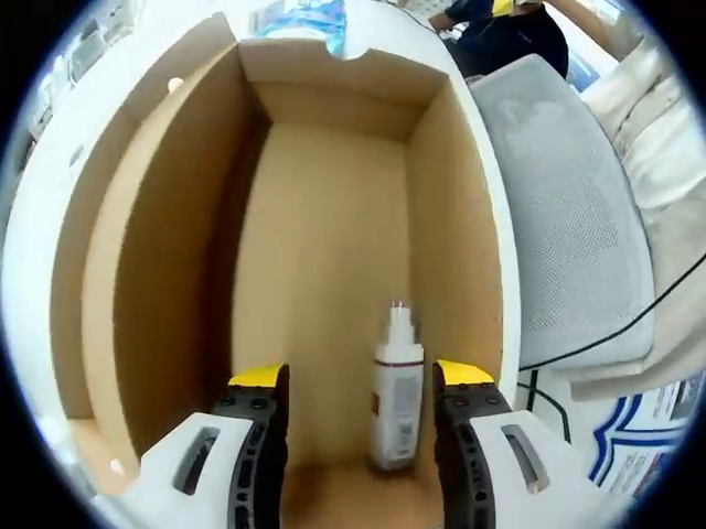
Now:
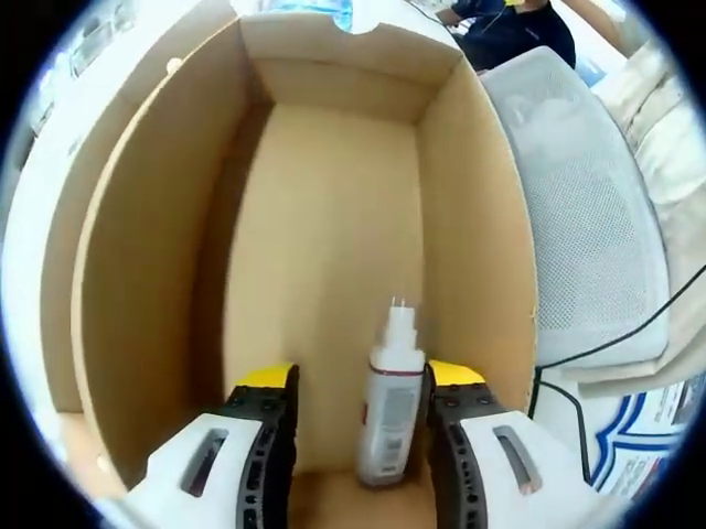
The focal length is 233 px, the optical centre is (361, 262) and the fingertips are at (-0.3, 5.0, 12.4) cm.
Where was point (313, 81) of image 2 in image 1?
[309, 102]
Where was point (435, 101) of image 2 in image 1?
[421, 120]
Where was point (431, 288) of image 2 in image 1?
[420, 291]
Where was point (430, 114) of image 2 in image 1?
[417, 131]
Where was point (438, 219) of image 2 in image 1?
[424, 231]
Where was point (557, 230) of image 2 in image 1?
[545, 235]
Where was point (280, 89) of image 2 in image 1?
[278, 110]
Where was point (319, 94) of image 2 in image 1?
[314, 114]
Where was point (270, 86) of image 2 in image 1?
[268, 107]
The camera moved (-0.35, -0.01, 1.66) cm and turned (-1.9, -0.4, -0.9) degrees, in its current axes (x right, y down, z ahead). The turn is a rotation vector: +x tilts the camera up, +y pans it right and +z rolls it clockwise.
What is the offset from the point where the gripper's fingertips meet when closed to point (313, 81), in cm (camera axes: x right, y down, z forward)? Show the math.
Match in image 1: (309, 102)
Lens distortion: too large to triangulate
Depth ≈ 13.4 cm
Right of the camera ≈ -3.6 cm
Down from the camera ≈ -13.7 cm
Offset = (right, down, depth) - fingertips = (-3.6, -13.7, 13.4) - (-0.3, 5.0, 12.4) = (-3.3, -18.7, 1.0) cm
Would closing now pinch that exact spot? no
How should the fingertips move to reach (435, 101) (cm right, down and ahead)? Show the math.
Match in image 1: (421, 120)
Lens distortion: too large to triangulate
Depth ≈ 14.2 cm
Right of the camera ≈ 5.7 cm
Down from the camera ≈ -12.4 cm
Offset = (right, down, depth) - fingertips = (5.7, -12.4, 14.2) - (-0.3, 5.0, 12.4) = (6.0, -17.4, 1.8) cm
Would closing now pinch that exact spot? no
